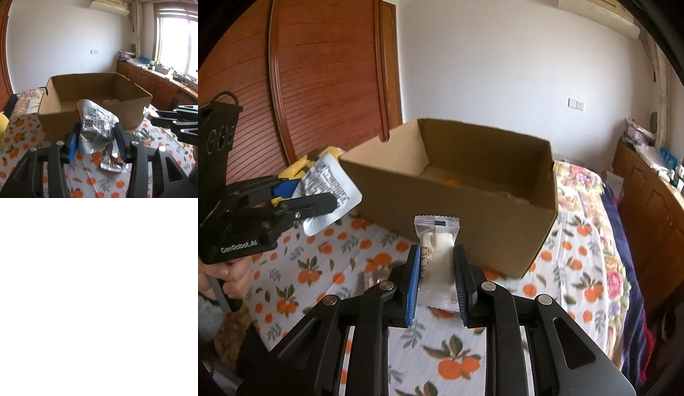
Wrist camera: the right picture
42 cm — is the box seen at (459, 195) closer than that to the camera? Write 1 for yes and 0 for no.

1

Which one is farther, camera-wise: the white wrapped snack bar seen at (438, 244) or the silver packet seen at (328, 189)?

Probably the silver packet.

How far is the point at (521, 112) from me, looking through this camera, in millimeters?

Roughly 1559 mm from the viewpoint.

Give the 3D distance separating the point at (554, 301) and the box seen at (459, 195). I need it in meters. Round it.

I get 0.14 m.

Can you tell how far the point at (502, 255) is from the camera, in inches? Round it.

8 in from the camera.

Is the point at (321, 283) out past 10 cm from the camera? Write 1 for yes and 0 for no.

1

